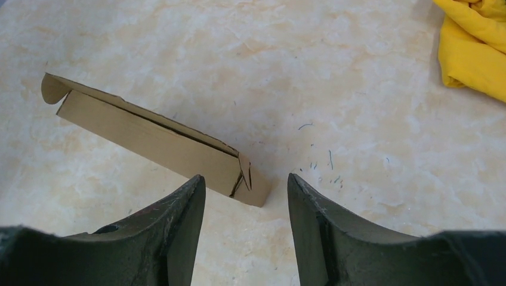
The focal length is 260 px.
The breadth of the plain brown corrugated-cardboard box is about 4 cm.
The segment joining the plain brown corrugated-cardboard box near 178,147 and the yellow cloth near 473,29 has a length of 36 cm.
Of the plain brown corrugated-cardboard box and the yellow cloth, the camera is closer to the plain brown corrugated-cardboard box.
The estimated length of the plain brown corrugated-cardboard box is 25 cm.
